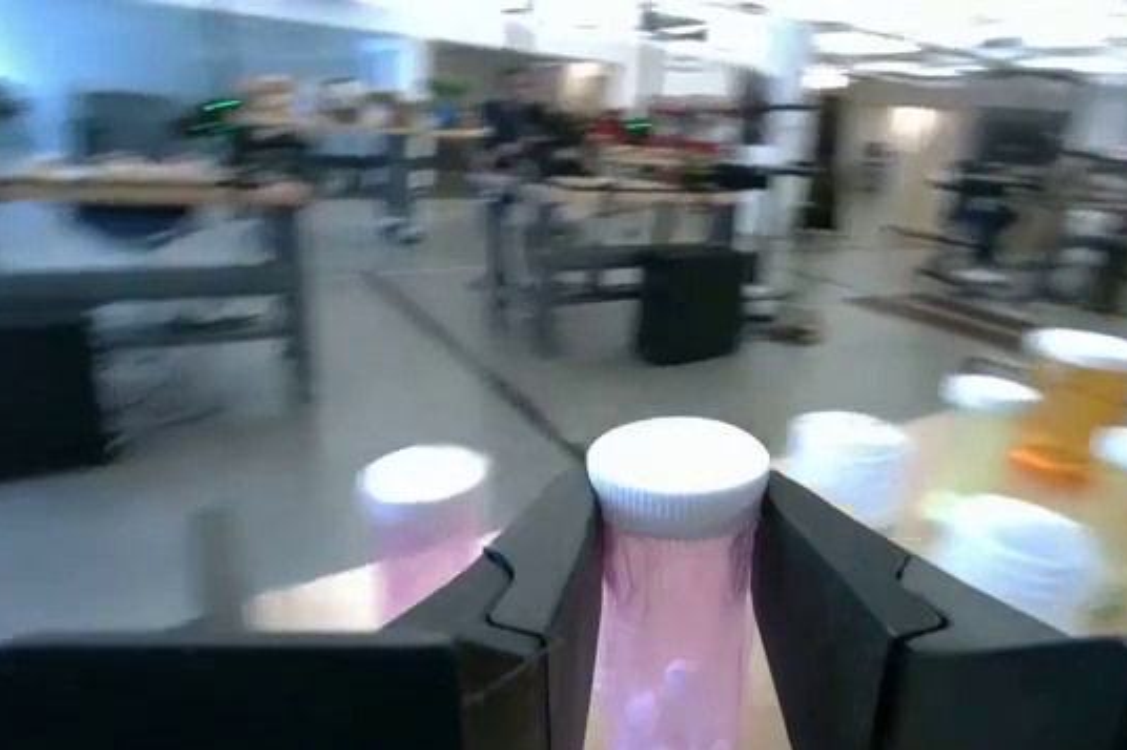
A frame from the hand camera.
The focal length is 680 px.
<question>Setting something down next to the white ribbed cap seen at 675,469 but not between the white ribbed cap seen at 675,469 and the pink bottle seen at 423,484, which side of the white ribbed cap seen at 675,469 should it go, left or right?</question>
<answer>Right.</answer>
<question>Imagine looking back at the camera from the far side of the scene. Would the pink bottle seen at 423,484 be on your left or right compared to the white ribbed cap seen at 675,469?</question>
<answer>Right.</answer>
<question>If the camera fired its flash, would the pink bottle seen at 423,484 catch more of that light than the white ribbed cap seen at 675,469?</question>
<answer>No.</answer>
